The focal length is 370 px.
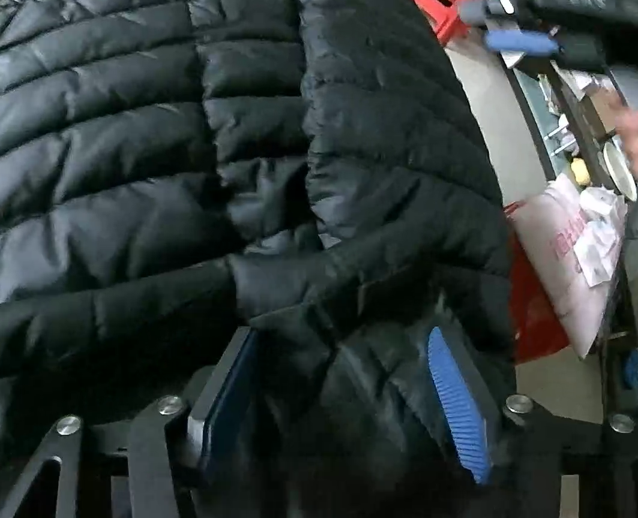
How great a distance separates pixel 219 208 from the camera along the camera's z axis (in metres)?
0.175

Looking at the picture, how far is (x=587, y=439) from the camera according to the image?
0.203 feet

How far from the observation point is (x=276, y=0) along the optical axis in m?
0.230

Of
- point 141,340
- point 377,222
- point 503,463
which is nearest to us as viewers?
point 503,463

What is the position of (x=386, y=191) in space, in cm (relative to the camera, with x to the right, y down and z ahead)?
(3.4, -3.4, 18.3)

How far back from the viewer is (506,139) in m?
1.343

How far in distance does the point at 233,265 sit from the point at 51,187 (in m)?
0.103

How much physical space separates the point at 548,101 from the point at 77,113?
1879mm

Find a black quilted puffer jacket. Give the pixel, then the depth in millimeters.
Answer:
[119,131], 162 millimeters

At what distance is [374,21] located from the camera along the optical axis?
0.757 ft

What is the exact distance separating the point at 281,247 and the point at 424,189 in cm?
8.2

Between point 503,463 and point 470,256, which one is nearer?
point 503,463

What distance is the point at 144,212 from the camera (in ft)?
0.512

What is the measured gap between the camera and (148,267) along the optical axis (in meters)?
0.152

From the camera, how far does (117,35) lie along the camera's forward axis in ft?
0.590

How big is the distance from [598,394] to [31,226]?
187.3cm

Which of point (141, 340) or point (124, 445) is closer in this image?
point (124, 445)

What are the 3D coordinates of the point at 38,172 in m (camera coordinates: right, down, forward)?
(-0.142, -0.040, 0.144)
